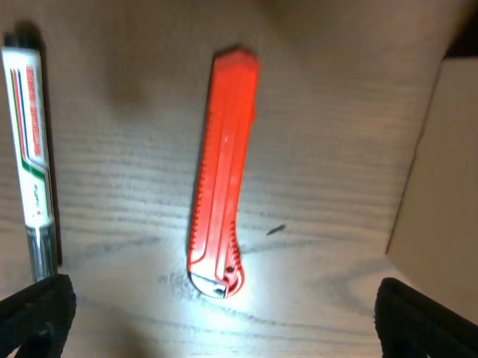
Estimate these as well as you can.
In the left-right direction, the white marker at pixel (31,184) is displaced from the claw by 10 centimeters left.
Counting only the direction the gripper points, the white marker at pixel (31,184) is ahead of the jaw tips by 8 centimeters.
